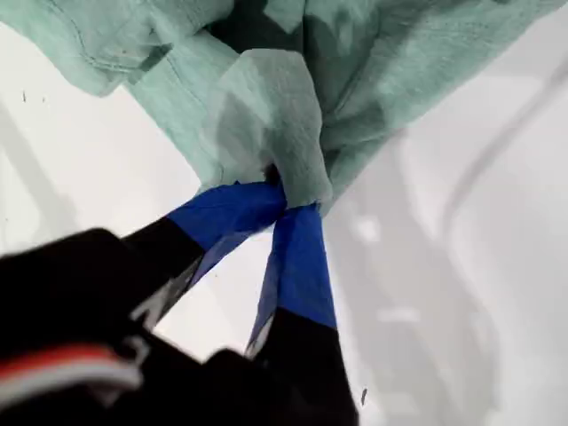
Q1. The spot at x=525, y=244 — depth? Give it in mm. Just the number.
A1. 206

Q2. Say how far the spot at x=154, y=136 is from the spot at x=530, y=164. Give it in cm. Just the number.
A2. 21.0

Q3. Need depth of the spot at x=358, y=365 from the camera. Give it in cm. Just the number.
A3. 26.4

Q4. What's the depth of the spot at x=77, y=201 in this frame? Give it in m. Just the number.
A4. 0.330

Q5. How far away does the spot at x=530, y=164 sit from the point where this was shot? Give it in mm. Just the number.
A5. 194

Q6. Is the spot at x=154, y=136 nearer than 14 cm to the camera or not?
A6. no

